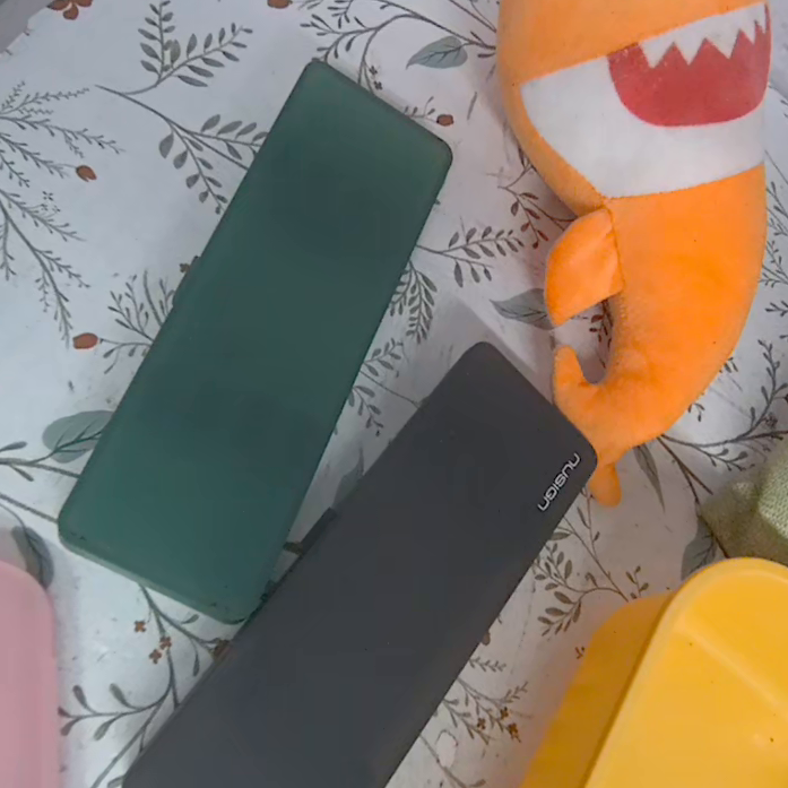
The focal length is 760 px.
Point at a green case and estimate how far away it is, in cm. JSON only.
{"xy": [201, 469], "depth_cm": 25.1}
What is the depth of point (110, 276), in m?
0.275
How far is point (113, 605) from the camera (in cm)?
25.6
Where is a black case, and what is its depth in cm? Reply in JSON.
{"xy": [261, 776], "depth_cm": 23.7}
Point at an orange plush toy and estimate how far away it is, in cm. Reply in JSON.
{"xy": [631, 2], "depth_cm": 26.8}
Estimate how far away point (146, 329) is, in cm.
27.7
